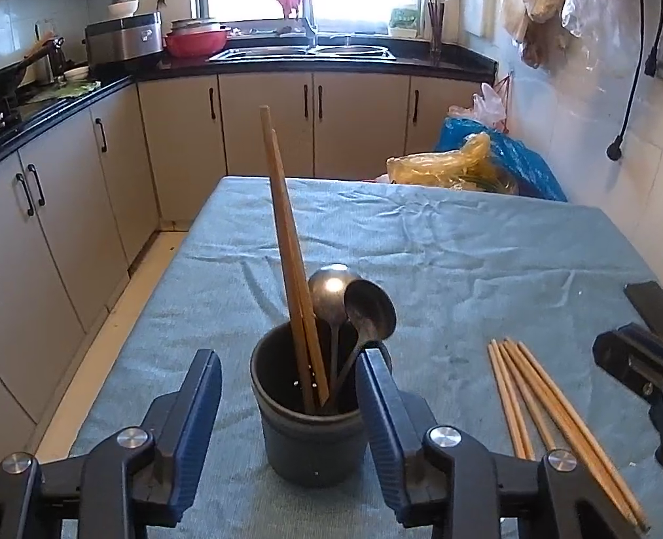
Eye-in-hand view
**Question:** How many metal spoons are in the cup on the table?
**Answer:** Two spoons.

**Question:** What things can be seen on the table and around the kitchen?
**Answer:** A cup, spoons, chopsticks, a tablecloth, cabinets, a sink, a red basin, plastic bags and black gripper parts.

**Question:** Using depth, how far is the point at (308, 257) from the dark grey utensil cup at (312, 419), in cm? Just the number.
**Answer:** 29.8

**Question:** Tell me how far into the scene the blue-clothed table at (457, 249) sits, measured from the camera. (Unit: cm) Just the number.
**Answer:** 51.8

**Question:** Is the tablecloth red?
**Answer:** No, the tablecloth is blue.

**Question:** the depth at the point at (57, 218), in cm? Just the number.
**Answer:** 100.5

